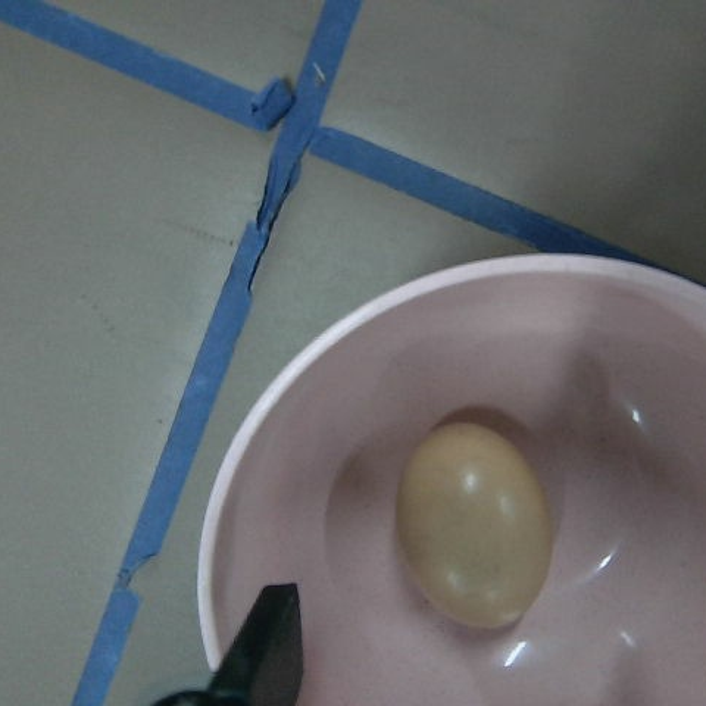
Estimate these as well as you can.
The remaining forward travel before the fingers are even with the egg is 2 centimetres.
